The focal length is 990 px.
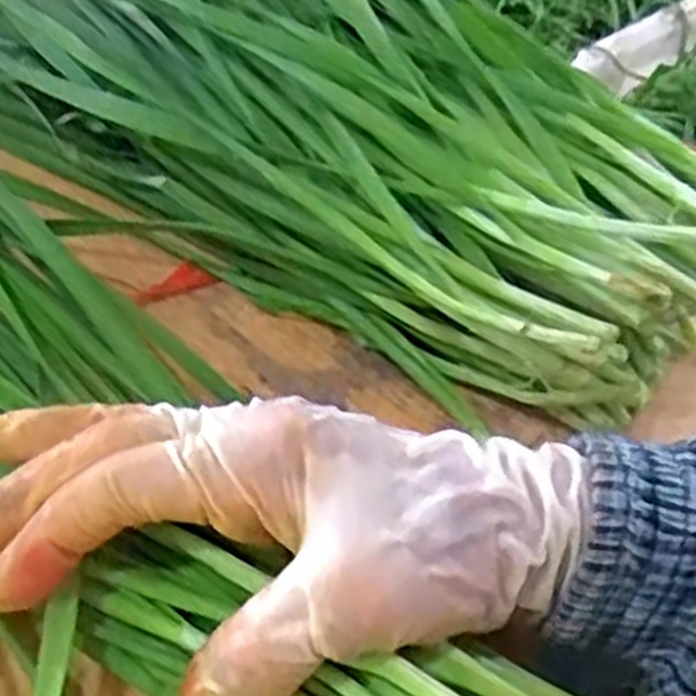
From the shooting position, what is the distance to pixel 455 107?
0.35 m

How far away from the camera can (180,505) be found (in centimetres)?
23.1

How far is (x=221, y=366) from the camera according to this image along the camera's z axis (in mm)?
345

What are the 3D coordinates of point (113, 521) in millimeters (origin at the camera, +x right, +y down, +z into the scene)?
(-56, 42, 233)

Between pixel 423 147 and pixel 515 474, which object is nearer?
pixel 515 474

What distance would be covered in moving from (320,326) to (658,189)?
124 mm

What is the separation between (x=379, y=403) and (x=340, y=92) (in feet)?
0.35

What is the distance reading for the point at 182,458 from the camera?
23.2 centimetres

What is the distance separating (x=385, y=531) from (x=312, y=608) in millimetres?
24

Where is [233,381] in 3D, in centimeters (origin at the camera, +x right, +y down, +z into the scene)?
(-4.0, 1.2, 34.0)

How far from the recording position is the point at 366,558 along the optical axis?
21.6cm

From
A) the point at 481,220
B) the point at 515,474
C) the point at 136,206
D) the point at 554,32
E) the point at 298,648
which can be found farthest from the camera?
the point at 554,32

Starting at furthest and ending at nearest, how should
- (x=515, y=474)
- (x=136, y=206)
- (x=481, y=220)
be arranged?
(x=136, y=206)
(x=481, y=220)
(x=515, y=474)

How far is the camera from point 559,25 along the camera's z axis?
1519mm

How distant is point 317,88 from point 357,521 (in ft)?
0.58

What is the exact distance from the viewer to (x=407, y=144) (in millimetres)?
328

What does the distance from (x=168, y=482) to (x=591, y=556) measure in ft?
0.33

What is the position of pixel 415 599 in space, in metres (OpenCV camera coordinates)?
(0.015, 0.056, 0.219)

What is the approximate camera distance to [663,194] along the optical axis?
33.5 centimetres

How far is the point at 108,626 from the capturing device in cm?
25.2

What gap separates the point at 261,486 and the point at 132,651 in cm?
6.2

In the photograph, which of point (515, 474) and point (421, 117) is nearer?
point (515, 474)
